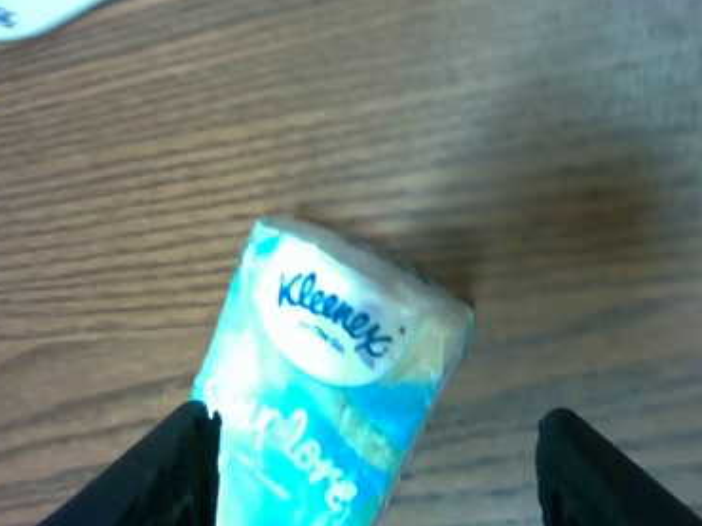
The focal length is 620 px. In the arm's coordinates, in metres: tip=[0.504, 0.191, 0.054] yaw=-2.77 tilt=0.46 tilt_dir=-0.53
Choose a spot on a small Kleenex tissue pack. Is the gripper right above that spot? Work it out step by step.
Small Kleenex tissue pack: pixel (338, 344)
Spot straight below the gripper: (446, 363)
Gap right in the picture: about -0.021 m
Gap up in the picture: about 0.004 m
Picture right, in the arm's axes = (cos(yaw), sin(yaw)) = (cos(-2.77), sin(-2.77)) = (-0.932, -0.363)
Picture up, in the arm's axes = (-sin(yaw), cos(yaw)) = (0.363, -0.932)
Move = gap right * picture right + gap up * picture up = -0.021 * (-0.932, -0.363) + 0.004 * (0.363, -0.932) = (0.021, 0.004) m
Target = tip + move = (0.504, 0.191) + (0.021, 0.004) = (0.525, 0.195) m
Distance to move = sqrt(0.021^2 + 0.004^2) = 0.021 m
Lined up (within 0.02 m)? 0.021 >= 0.02, so no
